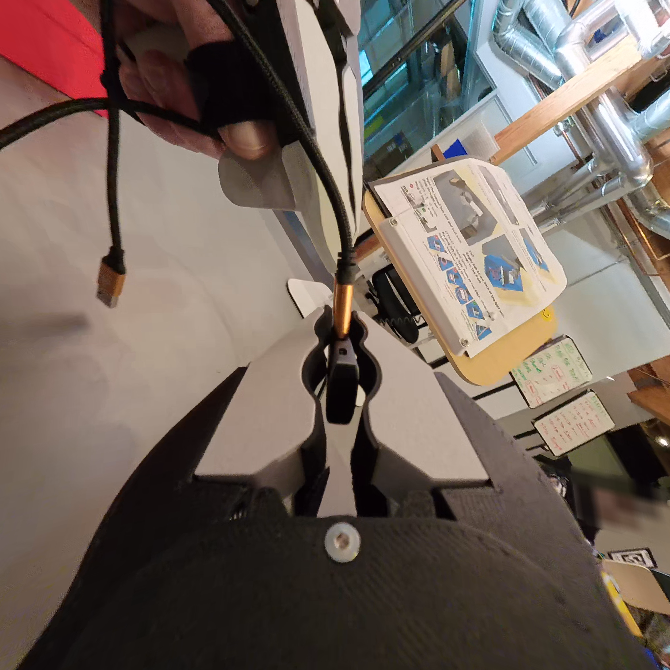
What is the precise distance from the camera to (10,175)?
7.81 inches

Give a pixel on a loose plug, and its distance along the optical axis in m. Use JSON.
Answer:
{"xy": [111, 280], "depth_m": 0.185}

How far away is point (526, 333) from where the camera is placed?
456 mm

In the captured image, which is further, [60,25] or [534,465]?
[60,25]

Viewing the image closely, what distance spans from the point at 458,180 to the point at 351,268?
0.469 meters

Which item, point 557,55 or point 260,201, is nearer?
point 260,201

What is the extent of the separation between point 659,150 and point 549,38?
5.019ft

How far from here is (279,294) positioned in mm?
419

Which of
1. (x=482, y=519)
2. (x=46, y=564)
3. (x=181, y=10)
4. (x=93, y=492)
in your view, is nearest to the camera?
(x=482, y=519)

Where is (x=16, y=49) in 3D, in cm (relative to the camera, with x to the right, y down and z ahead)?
(-24.6, -22.1, 23.8)

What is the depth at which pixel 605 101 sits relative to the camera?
225.4 centimetres

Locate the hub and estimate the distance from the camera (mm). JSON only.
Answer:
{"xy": [341, 384], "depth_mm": 107}

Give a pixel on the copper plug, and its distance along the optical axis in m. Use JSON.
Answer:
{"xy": [343, 309], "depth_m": 0.123}

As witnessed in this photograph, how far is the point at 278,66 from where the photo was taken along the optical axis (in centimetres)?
9.6

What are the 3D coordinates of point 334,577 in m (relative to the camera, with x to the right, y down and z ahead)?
(0.000, 0.038, 0.045)

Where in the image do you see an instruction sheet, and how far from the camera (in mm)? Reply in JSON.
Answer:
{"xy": [464, 255], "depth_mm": 453}

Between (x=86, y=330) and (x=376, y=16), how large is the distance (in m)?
6.424

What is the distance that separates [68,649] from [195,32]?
15.6 centimetres

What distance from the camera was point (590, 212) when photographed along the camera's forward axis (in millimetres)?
3726

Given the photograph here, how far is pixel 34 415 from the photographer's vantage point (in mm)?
147

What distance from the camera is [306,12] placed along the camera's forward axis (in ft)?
0.334
